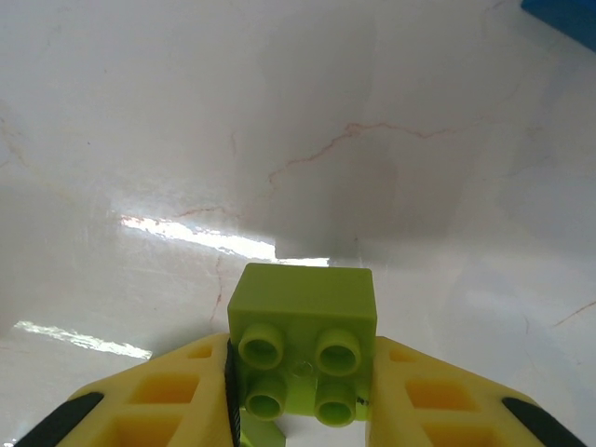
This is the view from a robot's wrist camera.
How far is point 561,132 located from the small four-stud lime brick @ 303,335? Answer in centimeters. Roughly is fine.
9cm
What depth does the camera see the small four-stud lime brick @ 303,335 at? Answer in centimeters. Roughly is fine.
8cm
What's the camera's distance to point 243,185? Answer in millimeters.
117mm
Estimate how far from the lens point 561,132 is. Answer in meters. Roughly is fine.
0.10m
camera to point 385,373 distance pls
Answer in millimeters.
71mm
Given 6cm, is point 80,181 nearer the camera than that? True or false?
False
